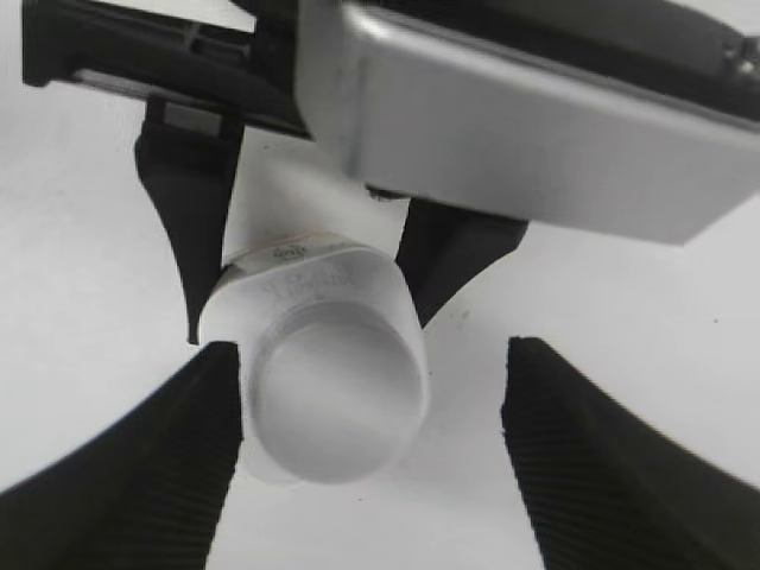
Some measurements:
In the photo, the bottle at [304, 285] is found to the left of the gripper.
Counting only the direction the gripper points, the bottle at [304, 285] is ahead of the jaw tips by 3.5 cm.
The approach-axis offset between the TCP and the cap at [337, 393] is 0.6 cm.
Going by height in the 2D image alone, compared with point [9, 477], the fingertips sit higher.
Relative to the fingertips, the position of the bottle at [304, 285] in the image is higher.
